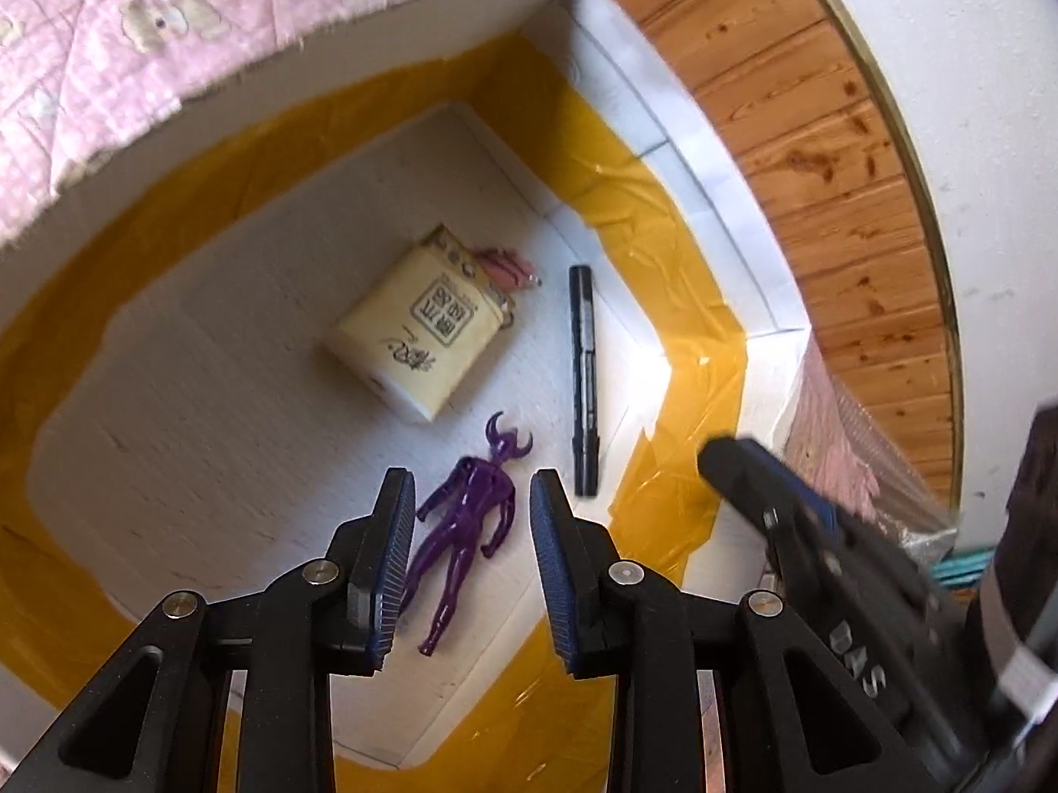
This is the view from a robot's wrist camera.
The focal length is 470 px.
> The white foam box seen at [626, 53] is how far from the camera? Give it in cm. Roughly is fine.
17 centimeters.
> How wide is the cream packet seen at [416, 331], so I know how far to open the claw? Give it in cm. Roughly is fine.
7 centimeters.
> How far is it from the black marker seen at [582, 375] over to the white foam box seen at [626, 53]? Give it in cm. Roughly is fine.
17 centimeters.
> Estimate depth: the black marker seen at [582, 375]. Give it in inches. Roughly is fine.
10 inches.
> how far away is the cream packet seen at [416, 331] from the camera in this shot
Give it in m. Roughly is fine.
0.19 meters.
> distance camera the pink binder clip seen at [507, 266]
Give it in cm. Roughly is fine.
25 centimeters.
